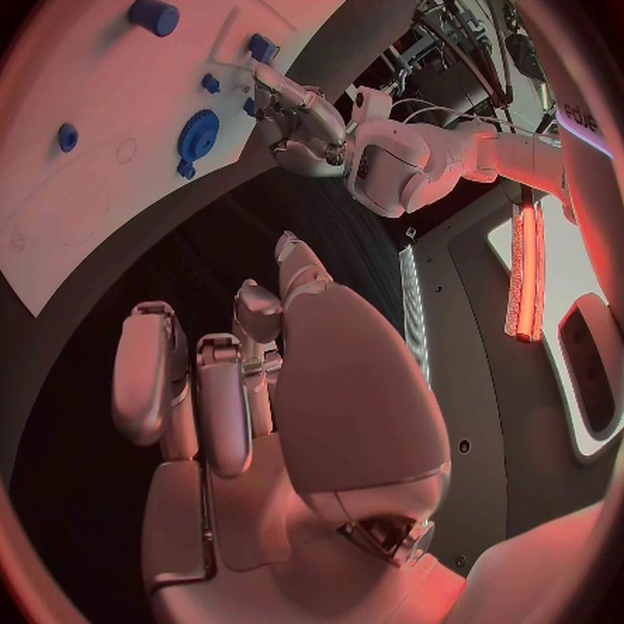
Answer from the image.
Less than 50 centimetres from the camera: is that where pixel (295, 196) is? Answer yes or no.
No.
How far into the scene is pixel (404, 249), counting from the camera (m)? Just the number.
2.641
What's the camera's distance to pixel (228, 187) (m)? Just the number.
0.411
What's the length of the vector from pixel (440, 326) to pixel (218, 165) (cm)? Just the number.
196.4
